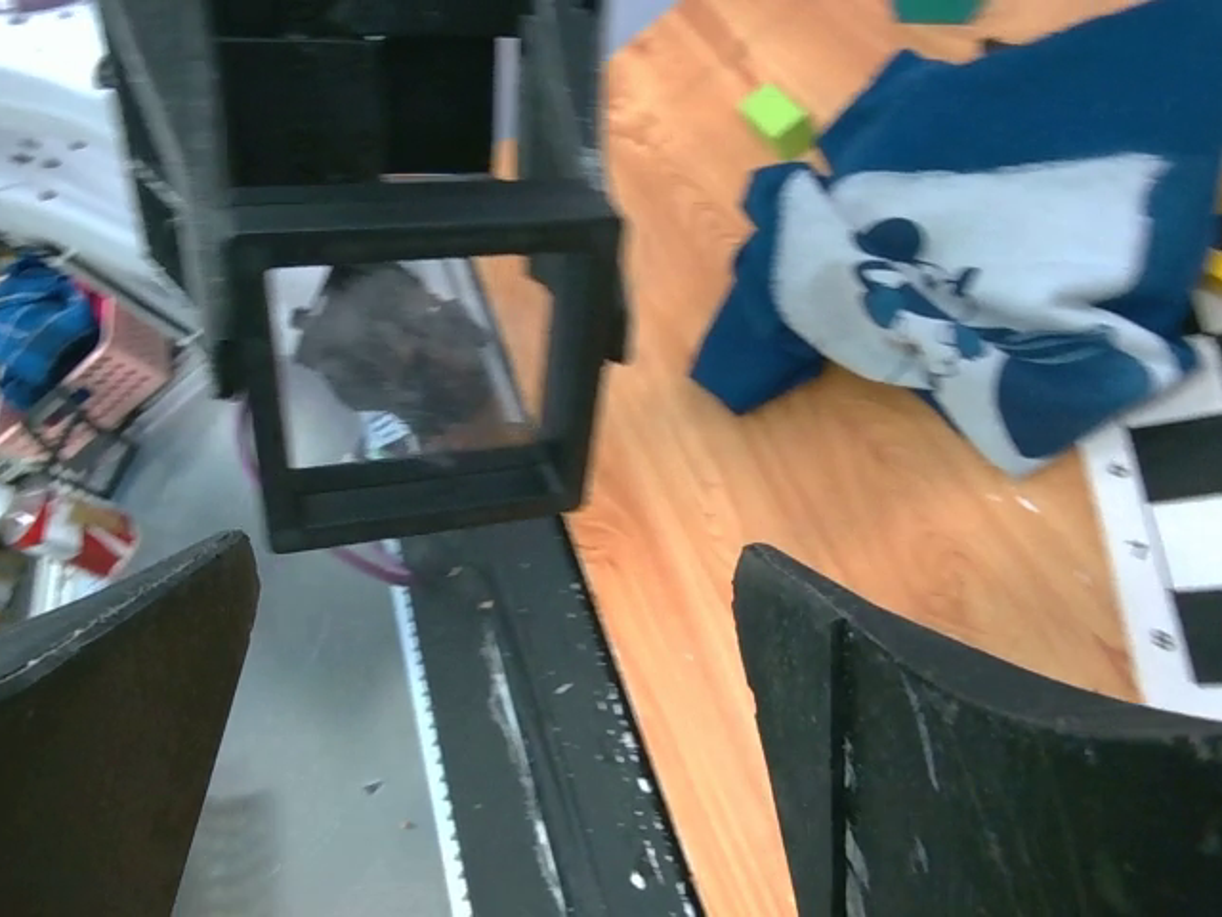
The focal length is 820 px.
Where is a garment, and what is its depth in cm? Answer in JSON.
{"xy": [1003, 287], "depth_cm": 35.1}
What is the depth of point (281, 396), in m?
0.147
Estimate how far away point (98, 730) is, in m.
0.095
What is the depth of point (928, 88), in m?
0.391
